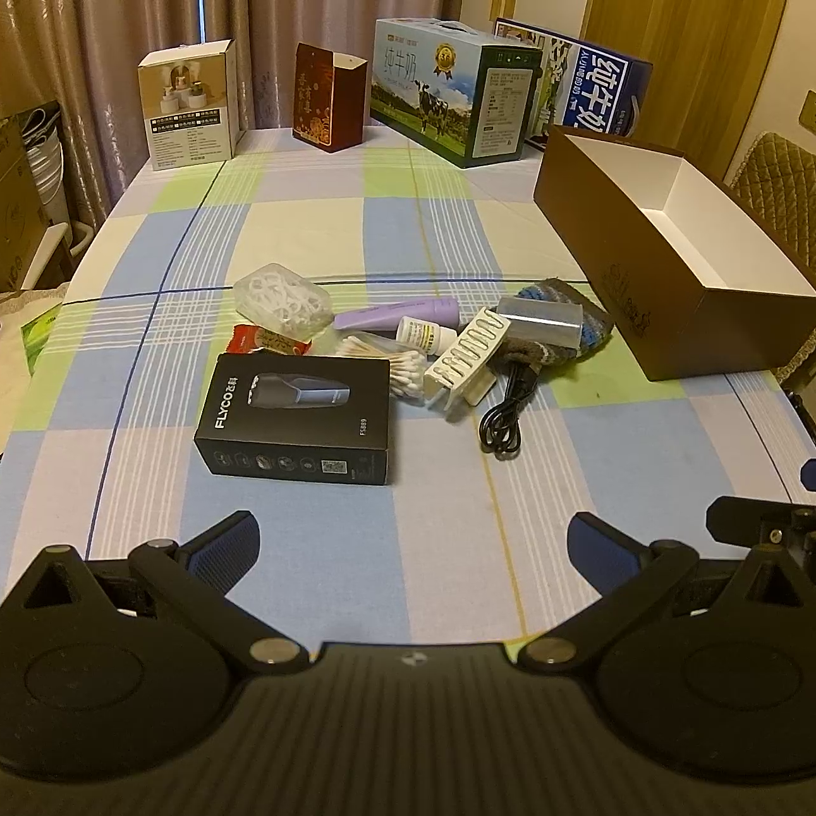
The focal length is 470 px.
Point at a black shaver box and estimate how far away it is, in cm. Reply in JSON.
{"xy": [300, 419], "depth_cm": 29.4}
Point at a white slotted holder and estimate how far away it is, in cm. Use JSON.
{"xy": [469, 358], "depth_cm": 34.7}
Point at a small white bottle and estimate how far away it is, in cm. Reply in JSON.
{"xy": [423, 334], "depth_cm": 38.2}
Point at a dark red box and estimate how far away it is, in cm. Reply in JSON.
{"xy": [328, 98], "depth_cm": 56.9}
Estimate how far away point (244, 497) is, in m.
0.303
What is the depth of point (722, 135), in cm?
78.8
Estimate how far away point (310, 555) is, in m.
0.283
